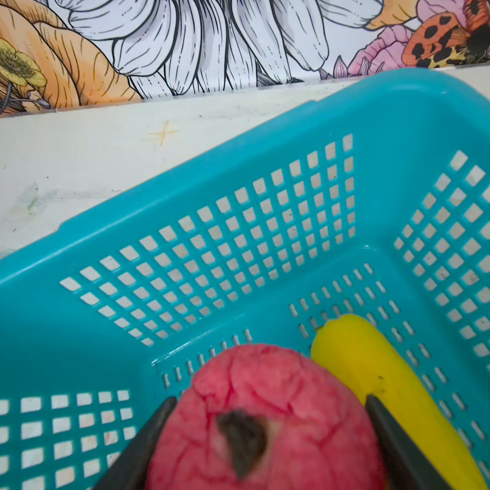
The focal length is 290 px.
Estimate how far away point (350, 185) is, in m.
0.17
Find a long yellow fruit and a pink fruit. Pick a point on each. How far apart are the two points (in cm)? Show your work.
Long yellow fruit: at (352, 349), depth ≈ 14.7 cm
Pink fruit: at (298, 439), depth ≈ 6.4 cm
Difference in the image plane ≈ 3.6 cm
Depth difference = 14.7 − 6.4 = 8.3 cm
Distance = √(difference in the image plane² + depth difference²) = √(3.6² + 8.3²) = 9.0 cm
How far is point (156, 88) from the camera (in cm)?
36.3
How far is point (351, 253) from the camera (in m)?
0.21
